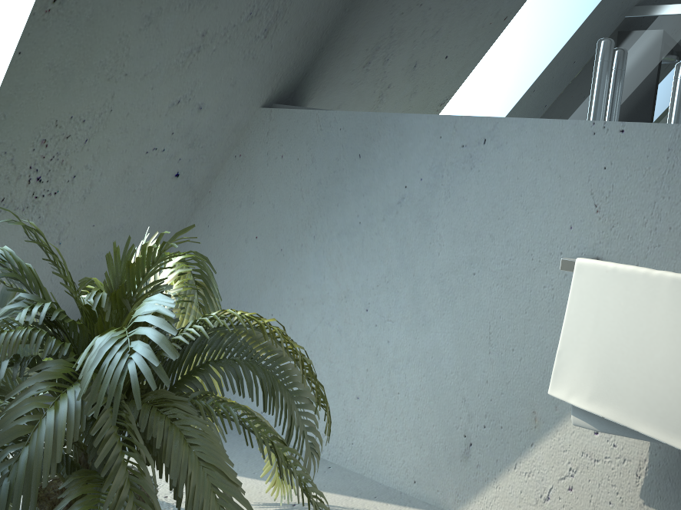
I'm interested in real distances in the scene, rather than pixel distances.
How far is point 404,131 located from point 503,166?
366 mm

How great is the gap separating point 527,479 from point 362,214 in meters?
0.97

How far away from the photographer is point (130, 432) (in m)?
1.21

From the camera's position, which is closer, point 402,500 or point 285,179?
point 402,500

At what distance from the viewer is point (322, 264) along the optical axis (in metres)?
2.41

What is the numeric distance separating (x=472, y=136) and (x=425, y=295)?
52 cm

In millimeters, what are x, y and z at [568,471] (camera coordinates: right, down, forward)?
(636, 604, 1895)

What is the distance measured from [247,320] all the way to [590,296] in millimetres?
820

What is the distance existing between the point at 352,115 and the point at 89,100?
32.7 inches

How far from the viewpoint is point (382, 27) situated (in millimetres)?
2350

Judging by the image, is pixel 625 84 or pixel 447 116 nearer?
pixel 625 84

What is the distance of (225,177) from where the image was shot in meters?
2.69

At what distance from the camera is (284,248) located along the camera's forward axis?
99.0 inches

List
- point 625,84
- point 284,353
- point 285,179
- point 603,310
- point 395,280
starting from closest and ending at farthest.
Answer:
point 284,353 → point 603,310 → point 625,84 → point 395,280 → point 285,179

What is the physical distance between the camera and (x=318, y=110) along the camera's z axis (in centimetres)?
239

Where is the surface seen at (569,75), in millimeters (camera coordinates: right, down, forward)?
(668, -525, 1959)

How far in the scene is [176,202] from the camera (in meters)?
2.70

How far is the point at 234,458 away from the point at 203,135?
115 centimetres

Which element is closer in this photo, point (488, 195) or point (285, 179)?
point (488, 195)

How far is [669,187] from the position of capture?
1.70 metres

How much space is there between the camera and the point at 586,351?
1643 millimetres

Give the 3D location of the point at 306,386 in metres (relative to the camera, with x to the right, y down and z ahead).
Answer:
(-0.08, 0.31, 1.63)

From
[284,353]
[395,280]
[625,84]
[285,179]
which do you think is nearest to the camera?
[284,353]
